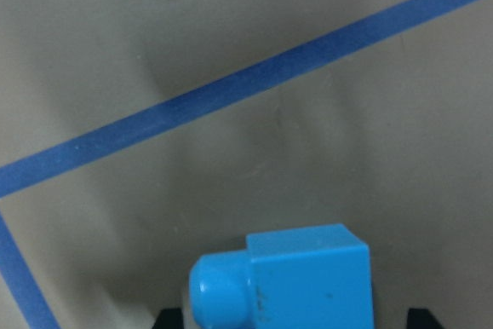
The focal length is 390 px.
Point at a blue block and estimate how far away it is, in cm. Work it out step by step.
Position in the image: (295, 289)
Endpoints: (193, 311), (371, 300)
Size in pixels = √((371 − 193)² + (311 − 300)²) = 178 px
Physical size ≈ 5.8 cm
Depth = focal length × physical size ÷ size in pixels = 390 × 5.8 ÷ 178 = 12.7 cm
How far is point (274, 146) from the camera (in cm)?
15.1
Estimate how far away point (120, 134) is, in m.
0.145
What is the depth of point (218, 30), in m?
0.144
